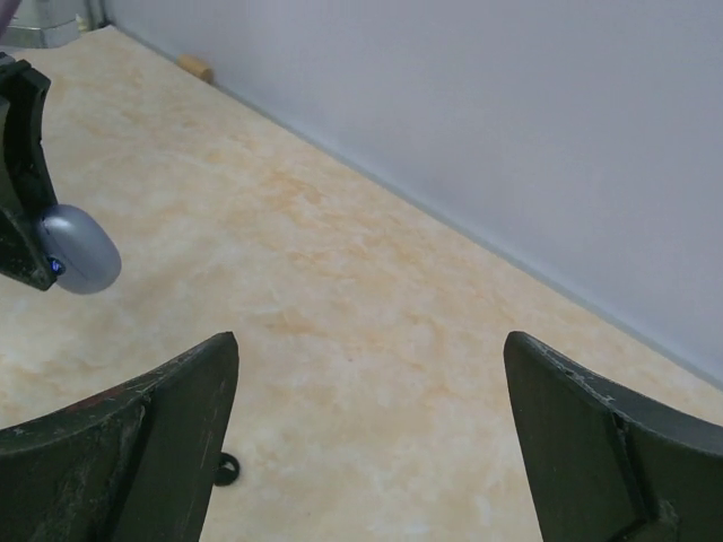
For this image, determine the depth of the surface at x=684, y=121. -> roughly 17.5 inches
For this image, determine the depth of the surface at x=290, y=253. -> roughly 21.9 inches
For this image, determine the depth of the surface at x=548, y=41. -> roughly 18.6 inches
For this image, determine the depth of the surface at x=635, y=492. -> roughly 2.8 inches
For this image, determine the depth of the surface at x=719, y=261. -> roughly 19.5 inches
